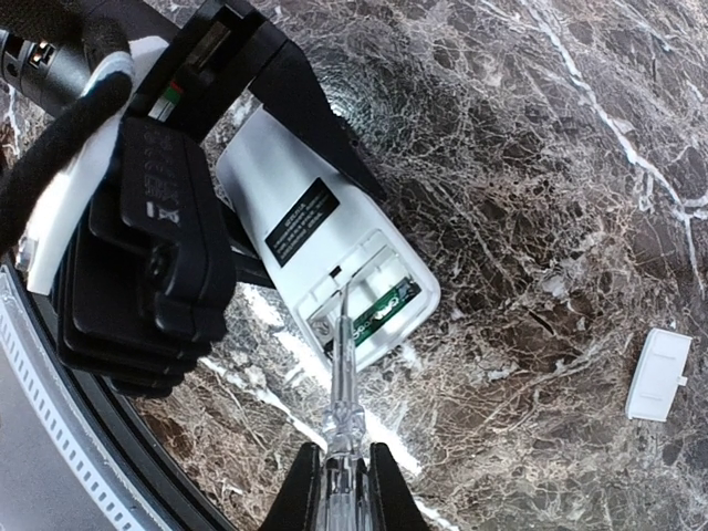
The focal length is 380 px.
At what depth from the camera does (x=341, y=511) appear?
0.063m

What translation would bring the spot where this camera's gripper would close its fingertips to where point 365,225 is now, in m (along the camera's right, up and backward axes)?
(0.008, 0.067, -0.046)

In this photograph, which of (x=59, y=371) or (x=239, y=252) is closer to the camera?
(x=239, y=252)

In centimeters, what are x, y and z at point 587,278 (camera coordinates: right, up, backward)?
(12.1, -0.6, -16.1)

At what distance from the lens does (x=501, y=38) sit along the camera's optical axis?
0.168 m

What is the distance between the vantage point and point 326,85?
191 mm

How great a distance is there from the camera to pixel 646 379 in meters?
0.146

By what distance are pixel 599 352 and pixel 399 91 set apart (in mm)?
169

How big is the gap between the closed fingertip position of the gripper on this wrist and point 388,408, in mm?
95

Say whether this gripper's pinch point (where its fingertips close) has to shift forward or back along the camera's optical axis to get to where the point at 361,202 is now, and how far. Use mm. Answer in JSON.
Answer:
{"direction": "forward", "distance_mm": 48}

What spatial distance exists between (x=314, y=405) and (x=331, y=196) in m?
0.112

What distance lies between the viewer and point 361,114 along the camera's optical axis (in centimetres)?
18.6

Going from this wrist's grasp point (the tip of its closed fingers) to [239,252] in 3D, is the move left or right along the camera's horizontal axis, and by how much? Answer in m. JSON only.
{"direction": "left", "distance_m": 0.046}

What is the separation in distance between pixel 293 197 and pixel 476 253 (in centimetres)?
8.9

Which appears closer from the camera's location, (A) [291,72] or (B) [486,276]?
(A) [291,72]

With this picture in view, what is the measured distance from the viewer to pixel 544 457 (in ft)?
0.539

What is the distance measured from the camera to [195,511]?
0.699 feet

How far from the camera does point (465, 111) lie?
0.570 ft

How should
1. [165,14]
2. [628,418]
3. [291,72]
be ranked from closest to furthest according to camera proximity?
[291,72], [628,418], [165,14]

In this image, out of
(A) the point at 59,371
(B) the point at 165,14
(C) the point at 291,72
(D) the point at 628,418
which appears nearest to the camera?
(C) the point at 291,72

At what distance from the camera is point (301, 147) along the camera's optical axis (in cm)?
15.8

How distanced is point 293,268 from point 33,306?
27.0 cm

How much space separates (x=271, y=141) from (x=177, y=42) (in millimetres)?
77

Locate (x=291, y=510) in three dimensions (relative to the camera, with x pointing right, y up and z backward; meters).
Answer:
(-0.010, -0.046, -0.061)

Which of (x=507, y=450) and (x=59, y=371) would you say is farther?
(x=59, y=371)

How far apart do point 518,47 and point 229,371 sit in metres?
0.242

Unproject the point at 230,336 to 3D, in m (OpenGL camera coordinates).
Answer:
(-0.063, -0.039, -0.204)
